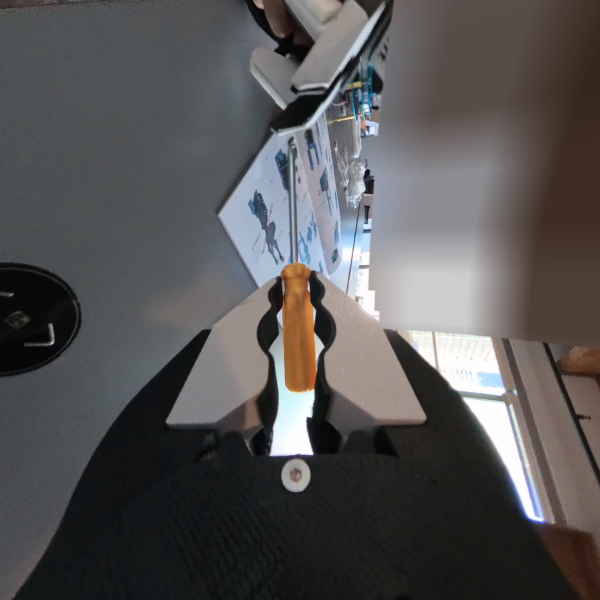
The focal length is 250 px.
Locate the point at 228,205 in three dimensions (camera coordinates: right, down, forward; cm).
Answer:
(-5.3, -7.0, 18.6)

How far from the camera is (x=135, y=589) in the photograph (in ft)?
0.123

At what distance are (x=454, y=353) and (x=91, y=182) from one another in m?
4.296

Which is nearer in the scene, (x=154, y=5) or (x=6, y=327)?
(x=6, y=327)

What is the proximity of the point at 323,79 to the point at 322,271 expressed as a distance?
316 mm

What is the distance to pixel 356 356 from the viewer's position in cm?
8.3

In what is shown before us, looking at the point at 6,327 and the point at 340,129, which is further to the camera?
the point at 340,129

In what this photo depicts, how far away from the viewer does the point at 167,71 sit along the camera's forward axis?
0.135m

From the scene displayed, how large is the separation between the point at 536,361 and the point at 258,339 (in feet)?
13.658

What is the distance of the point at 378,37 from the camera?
0.698 feet

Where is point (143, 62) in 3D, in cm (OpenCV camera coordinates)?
(-7.6, -11.4, 12.2)

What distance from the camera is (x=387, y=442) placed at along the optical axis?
0.198 ft

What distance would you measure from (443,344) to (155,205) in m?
4.324

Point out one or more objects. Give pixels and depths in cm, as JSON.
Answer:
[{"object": "bent hex key", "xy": [51, 341], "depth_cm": 9.0}, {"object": "screwdriver", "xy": [298, 331], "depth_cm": 13.3}]

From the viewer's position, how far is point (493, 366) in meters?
3.353

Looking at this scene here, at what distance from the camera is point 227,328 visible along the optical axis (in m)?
0.095

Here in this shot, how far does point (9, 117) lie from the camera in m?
0.079

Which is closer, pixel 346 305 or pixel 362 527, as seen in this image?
pixel 362 527
